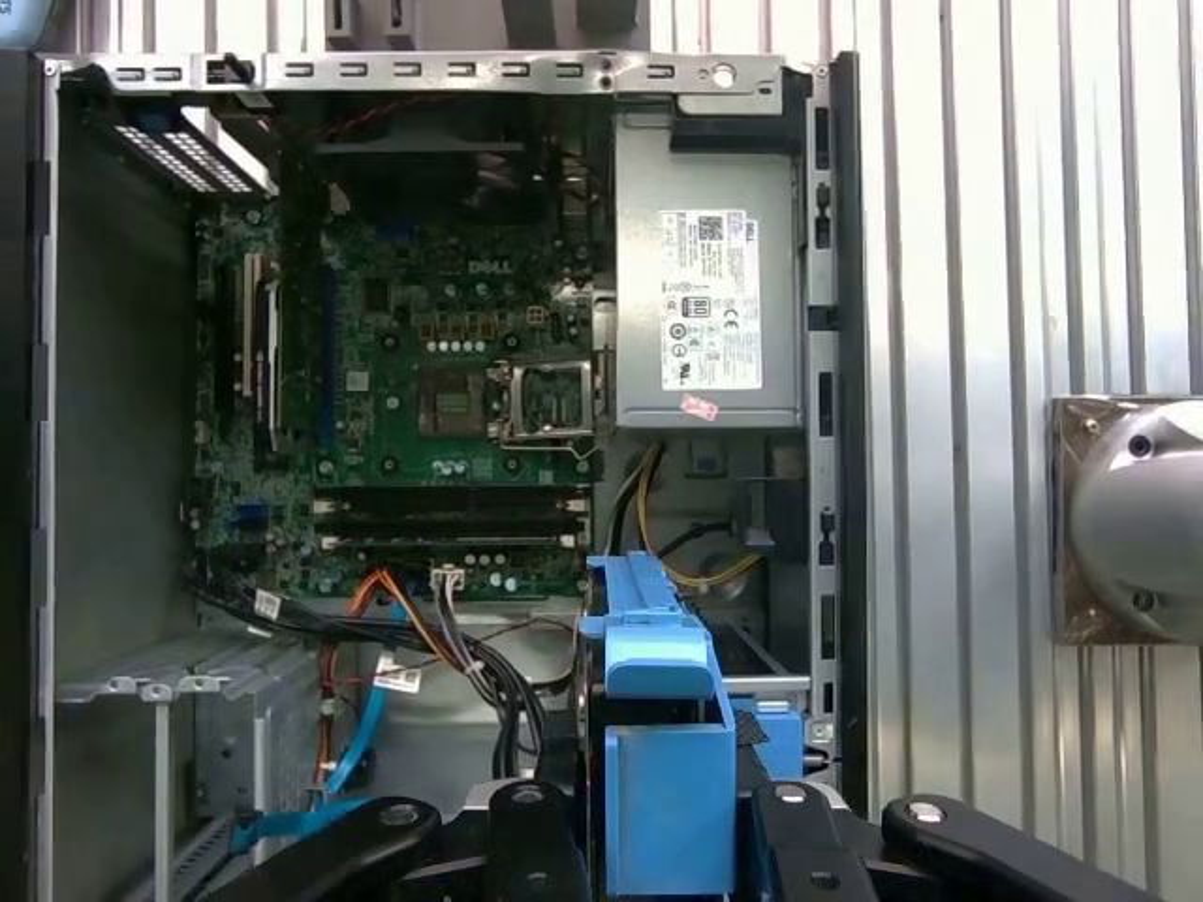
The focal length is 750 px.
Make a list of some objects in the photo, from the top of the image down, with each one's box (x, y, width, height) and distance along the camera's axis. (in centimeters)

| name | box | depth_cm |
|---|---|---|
| green motherboard | [186, 201, 414, 400] | 45.5 |
| black cable bundle | [192, 573, 353, 205] | 39.8 |
| blue cable | [323, 603, 83, 196] | 40.1 |
| blue cable | [229, 799, 141, 56] | 27.2 |

